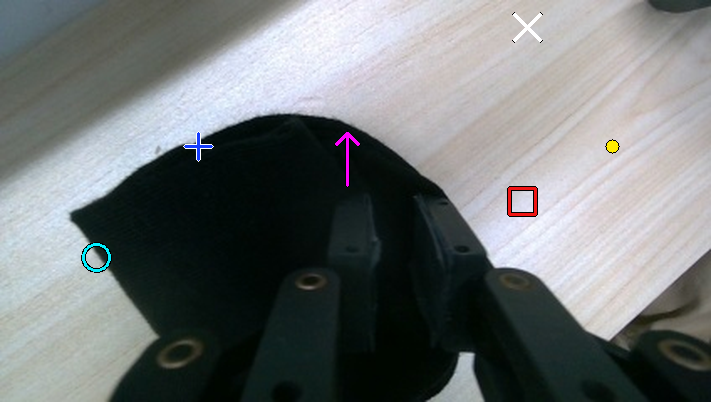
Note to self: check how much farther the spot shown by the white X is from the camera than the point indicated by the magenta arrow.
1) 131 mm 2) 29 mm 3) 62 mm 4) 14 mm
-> 2)
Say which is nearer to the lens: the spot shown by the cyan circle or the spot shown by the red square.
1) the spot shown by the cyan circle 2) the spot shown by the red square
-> 1)
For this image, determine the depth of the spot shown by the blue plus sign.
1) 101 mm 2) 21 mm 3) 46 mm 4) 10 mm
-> 1)
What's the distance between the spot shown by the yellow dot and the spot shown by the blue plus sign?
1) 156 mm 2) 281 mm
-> 1)
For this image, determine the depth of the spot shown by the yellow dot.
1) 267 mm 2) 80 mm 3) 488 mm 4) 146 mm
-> 4)
